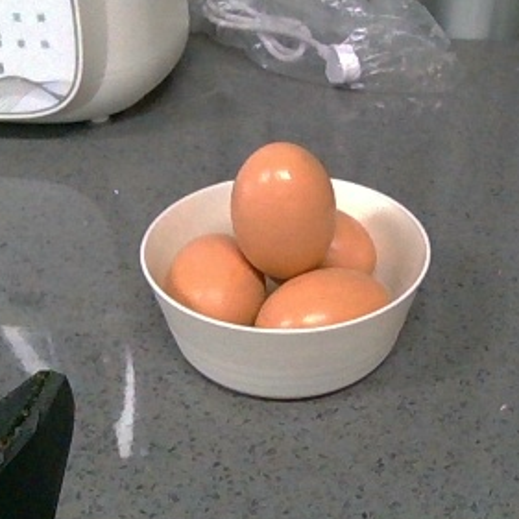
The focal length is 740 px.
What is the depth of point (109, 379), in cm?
30.2
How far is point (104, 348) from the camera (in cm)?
31.9
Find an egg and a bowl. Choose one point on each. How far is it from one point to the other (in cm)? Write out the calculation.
Egg: pixel (281, 198), depth ≈ 28.1 cm
Bowl: pixel (277, 364), depth ≈ 26.9 cm
Gap across the image ≈ 6.1 cm
Depth gap = 28.1 − 26.9 = 1.2 cm
Distance = √(gap across the image² + depth gap²) = √(6.1² + 1.2²) = 6.2 cm
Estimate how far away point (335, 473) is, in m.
0.260
